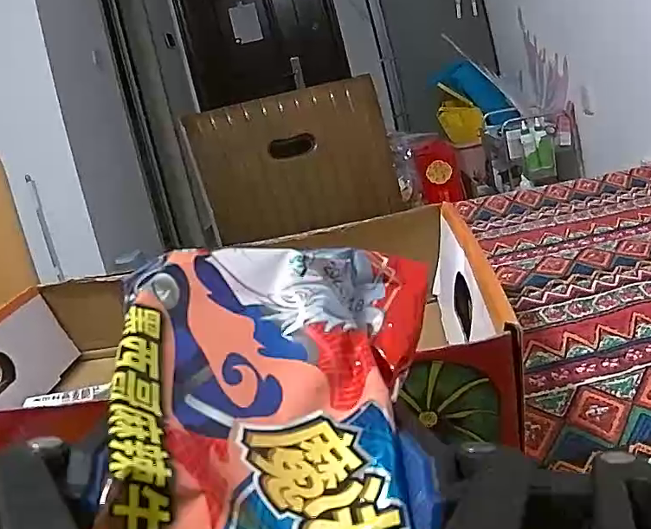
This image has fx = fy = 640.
the spot at 527,285 or the spot at 559,370 nearer to camera the spot at 559,370
Say the depth of the spot at 144,216. approx. 3.40 m
The spot at 31,390 nearer to the lens than the spot at 112,7? yes
